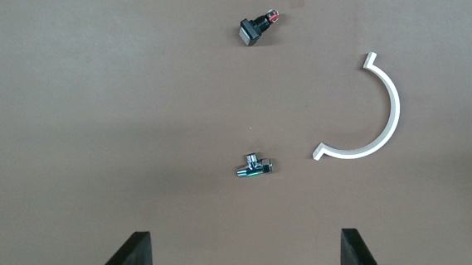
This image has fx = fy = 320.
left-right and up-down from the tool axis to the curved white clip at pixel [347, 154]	Right by 14 centimetres, down by 3 centimetres.
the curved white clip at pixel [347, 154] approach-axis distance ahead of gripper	36 centimetres.
